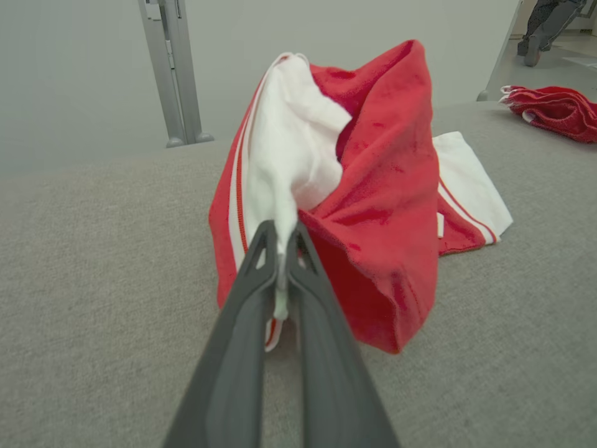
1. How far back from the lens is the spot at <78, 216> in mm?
231 mm.
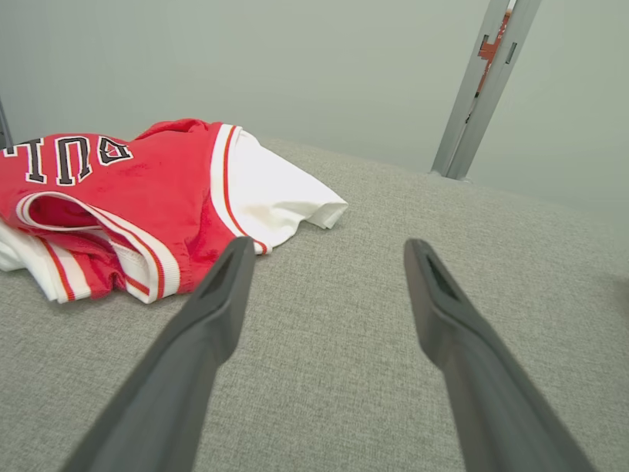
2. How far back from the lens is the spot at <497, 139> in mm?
717 mm.
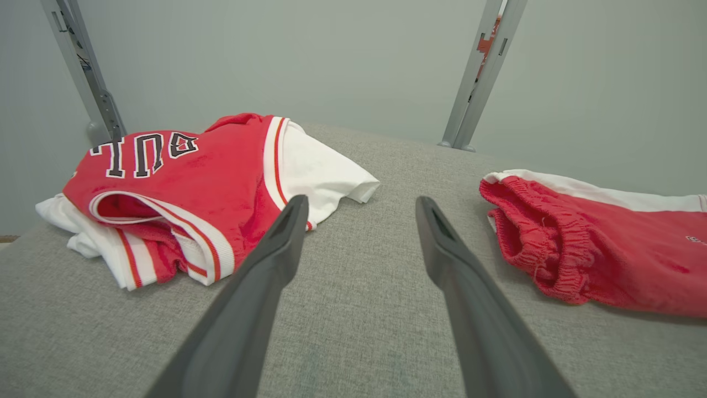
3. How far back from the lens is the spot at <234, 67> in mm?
682 mm.
